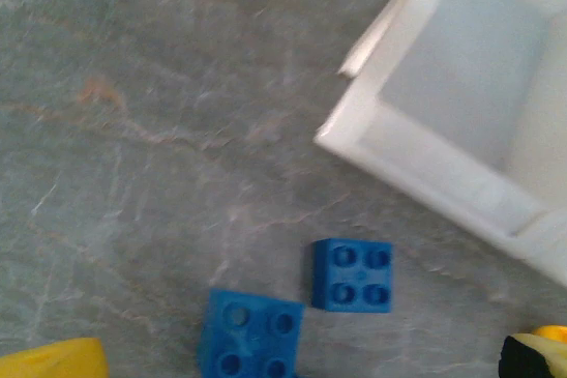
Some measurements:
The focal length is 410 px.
1. In which horizontal direction in the image should the gripper be moved to increase its clearance from the blue lego at [352, 267]?
Left
2. is the claw on the right of the blue brick at [248, 345]? Return a boolean.
True
3. Is the blue brick at [248, 345] down or up from the blue lego at [352, 267], going by the image?
Down
4. fingertips short of the blue brick at [248, 345] after moving the gripper 51 mm forward? Return a boolean.
False
